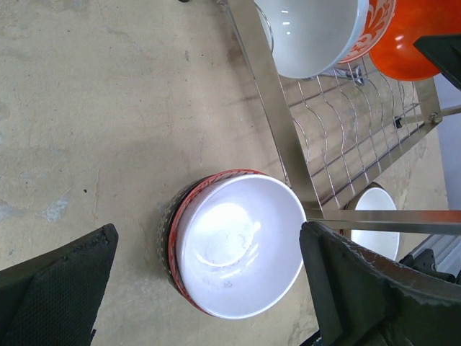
the orange bowl at pixel [426, 17] L/R: Right
fingertips to the orange bowl at pixel [426, 17] along approach axis: 30.7 centimetres
